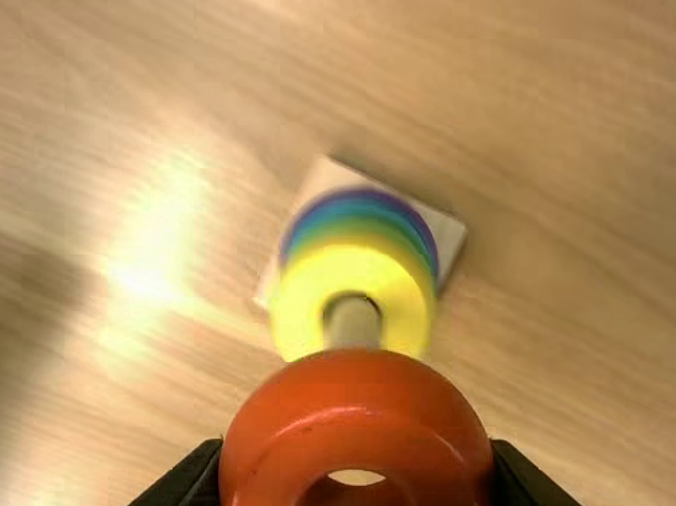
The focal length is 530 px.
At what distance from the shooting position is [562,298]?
0.28 m

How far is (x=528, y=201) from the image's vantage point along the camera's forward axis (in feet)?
0.91

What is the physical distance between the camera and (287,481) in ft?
0.24

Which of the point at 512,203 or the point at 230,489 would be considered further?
the point at 512,203

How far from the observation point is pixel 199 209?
0.944ft

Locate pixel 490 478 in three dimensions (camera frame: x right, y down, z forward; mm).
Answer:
(24, 36, 80)

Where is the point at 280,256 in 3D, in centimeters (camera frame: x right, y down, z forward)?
(-2.6, 0.2, 24.5)

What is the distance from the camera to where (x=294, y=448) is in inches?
2.91

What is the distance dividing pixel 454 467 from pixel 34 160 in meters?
0.29

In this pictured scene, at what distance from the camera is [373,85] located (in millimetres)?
275

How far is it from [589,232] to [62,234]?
0.29 meters

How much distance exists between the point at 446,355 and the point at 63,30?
267mm

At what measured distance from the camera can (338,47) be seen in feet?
0.90

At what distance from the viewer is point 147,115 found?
0.928ft

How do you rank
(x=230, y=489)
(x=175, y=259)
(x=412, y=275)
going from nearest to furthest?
(x=230, y=489), (x=412, y=275), (x=175, y=259)

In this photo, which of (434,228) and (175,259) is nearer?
(434,228)

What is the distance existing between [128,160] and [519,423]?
0.26 m

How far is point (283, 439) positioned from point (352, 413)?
11mm

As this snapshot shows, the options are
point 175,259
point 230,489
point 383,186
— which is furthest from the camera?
point 175,259

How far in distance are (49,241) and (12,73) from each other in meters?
0.09

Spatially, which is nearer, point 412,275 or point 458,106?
point 412,275

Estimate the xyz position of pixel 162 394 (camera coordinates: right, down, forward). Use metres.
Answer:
(-0.102, 0.083, 0.303)

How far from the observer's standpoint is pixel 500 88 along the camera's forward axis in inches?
10.69
